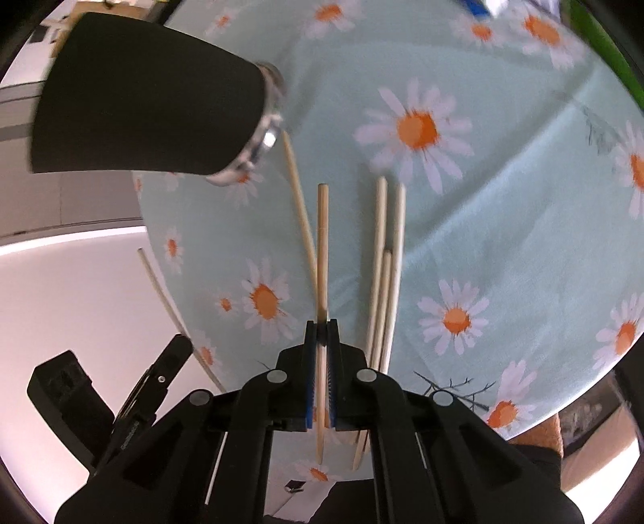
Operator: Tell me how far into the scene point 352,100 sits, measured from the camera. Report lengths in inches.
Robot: 4.9 in
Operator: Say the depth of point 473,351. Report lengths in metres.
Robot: 0.111 m
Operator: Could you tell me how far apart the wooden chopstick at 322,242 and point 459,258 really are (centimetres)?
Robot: 7.3 cm
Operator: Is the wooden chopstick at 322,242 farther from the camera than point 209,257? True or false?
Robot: false
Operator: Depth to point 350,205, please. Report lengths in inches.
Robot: 5.5 in
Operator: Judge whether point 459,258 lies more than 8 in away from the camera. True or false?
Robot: false
